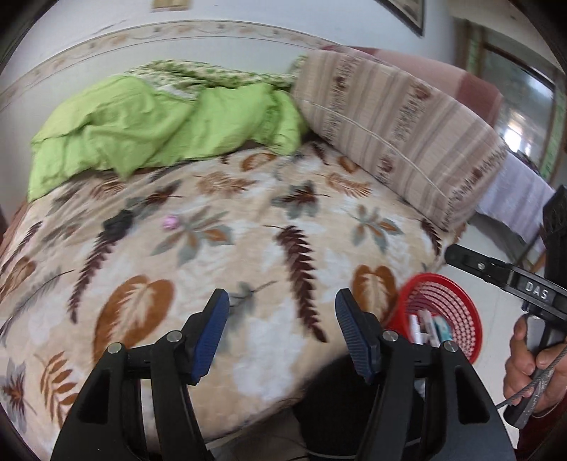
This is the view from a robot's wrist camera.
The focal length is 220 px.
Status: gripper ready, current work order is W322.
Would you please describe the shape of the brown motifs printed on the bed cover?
They are shaped like leaves.

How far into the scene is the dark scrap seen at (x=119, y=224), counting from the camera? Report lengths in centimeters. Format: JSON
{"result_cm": 33.2}

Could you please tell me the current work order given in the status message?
W322

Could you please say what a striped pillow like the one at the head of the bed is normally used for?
Resting the head on

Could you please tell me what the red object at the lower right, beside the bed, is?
A red plastic basket

